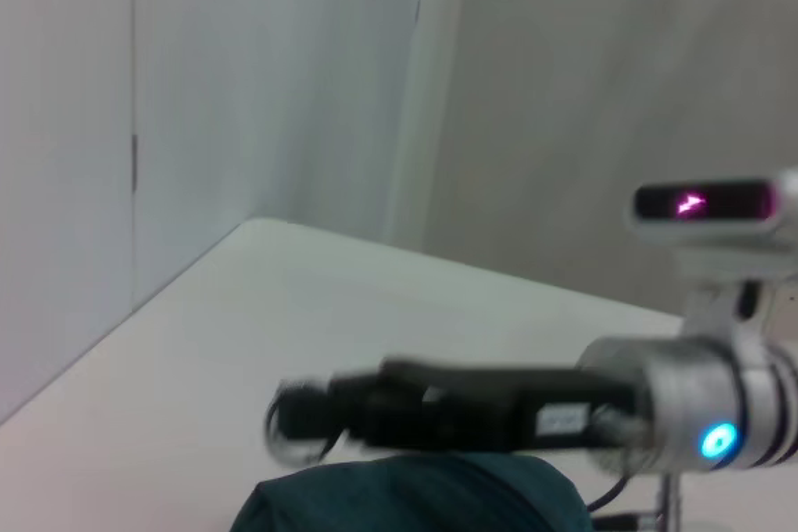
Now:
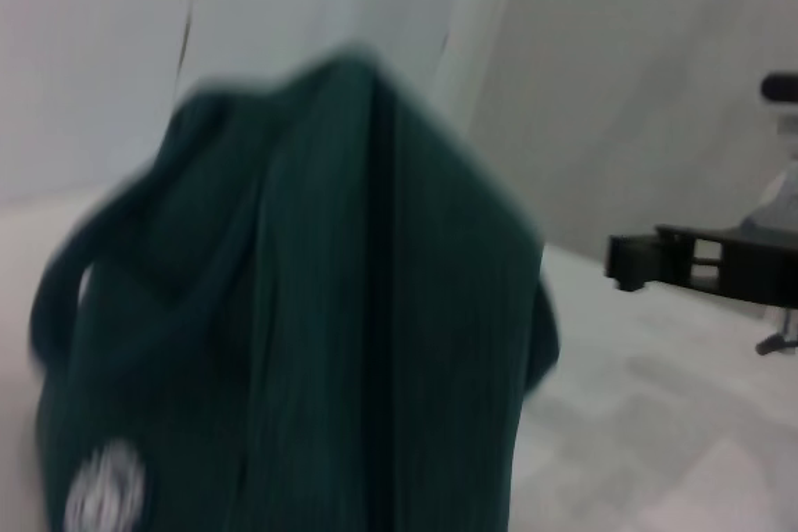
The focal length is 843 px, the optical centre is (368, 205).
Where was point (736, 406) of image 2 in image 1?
out of view
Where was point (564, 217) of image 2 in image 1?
[562, 161]
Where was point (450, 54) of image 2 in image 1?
[422, 18]
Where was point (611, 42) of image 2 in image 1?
out of view
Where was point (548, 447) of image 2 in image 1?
out of view
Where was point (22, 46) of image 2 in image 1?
out of view
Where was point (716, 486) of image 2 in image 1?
out of view
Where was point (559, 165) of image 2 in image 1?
[552, 108]
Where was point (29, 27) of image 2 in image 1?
out of view
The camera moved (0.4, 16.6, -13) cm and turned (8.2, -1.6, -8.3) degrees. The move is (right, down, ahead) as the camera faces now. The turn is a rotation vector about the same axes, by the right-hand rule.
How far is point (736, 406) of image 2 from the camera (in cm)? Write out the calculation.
Match in image 1: out of view, so can't triangulate
Estimated depth ≈ 60.7 cm
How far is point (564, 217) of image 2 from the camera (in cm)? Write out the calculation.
Match in image 1: (562, 161)
Lens distortion: small
Without the rotation = (562, 161) rotated by (-8.2, 1.6, 8.3) degrees = (584, 312)
Parallax in y = 312 - 217 = 95 px
Pixels from centre = 312 - 205 = 107 px
Depth = (focal length * move down - pixels from centre * move ahead) / parallax = (843 * 16.6 - 107 * (-13)) / 95 = (13993.8 - (-1391)) / 95 = 15384.8 / 95 = 161.9 cm
